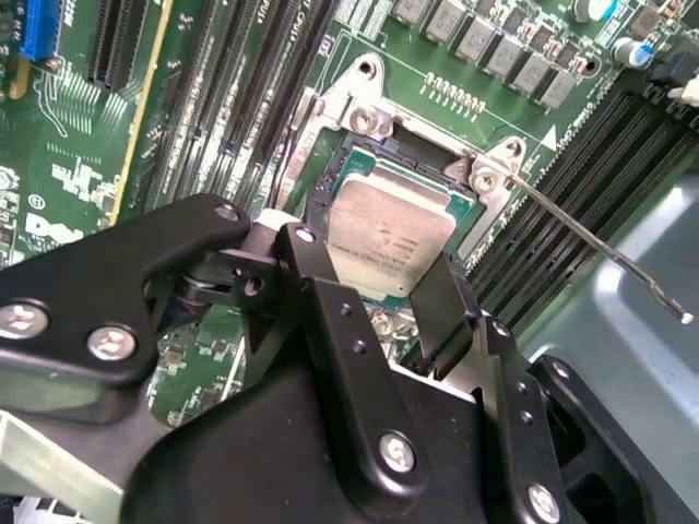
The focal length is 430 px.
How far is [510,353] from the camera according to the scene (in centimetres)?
10.9

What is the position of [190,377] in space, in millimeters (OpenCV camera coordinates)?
(-71, 54, 195)

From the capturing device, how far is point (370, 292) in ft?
0.533

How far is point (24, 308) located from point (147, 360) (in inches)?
0.74

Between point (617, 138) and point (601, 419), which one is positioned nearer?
point (601, 419)

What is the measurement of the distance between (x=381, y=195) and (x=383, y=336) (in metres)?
0.064

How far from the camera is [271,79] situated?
5.07 inches

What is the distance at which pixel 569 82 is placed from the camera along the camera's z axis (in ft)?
0.428

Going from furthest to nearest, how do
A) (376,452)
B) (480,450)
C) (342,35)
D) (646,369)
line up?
(646,369)
(342,35)
(480,450)
(376,452)

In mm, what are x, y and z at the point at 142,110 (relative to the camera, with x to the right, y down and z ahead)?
(-49, -35, 102)

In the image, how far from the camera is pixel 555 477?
0.248 feet

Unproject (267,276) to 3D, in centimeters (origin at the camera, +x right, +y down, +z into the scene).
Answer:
(-2.0, 0.4, 10.8)

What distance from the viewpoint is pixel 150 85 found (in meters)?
0.099

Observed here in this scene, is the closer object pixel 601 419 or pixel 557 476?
pixel 557 476

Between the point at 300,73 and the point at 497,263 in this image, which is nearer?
the point at 300,73

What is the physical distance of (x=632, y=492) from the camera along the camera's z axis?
8.7cm

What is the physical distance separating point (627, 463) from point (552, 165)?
0.096m

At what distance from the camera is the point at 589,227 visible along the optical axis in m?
0.160

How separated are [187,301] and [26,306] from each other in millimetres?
43

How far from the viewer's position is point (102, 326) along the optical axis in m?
0.064

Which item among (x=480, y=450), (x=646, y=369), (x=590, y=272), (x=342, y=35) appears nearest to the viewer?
(x=480, y=450)

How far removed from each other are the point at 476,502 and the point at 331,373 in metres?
0.032

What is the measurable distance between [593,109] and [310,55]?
9.2 cm
